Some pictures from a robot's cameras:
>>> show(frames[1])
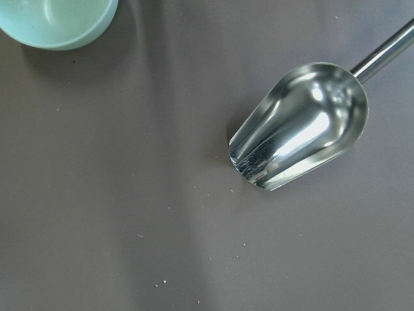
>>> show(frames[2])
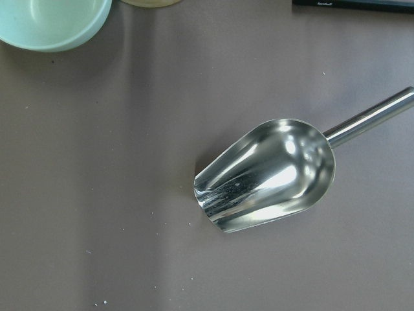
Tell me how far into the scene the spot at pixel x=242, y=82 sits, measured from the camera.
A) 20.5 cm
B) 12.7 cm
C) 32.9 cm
C
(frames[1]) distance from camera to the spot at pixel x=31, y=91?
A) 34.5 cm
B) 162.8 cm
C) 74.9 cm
A
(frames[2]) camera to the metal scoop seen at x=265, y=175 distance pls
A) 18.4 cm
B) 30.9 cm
B
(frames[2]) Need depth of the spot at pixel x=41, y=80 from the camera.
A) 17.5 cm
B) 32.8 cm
B
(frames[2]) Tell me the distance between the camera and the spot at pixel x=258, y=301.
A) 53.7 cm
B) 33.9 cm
B
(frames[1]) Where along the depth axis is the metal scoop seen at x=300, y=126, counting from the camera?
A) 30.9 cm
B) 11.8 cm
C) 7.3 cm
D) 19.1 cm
A
